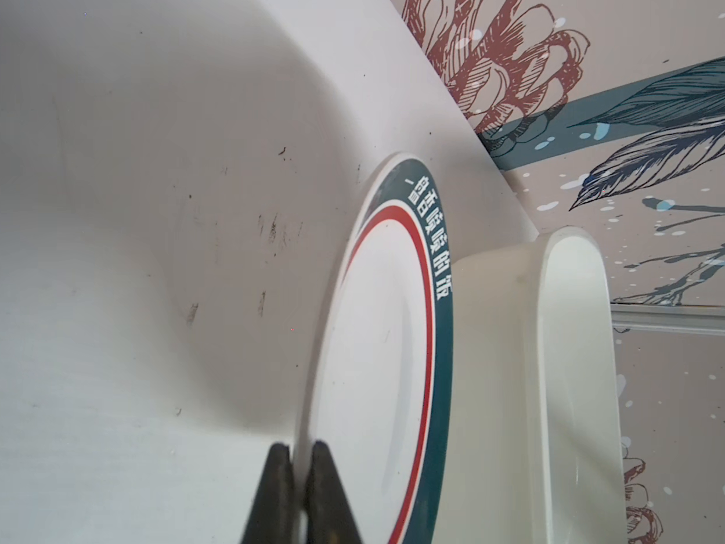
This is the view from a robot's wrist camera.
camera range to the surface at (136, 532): 14.5 cm
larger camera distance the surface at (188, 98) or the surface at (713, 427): The surface at (713, 427)
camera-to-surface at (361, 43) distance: 27.4 cm
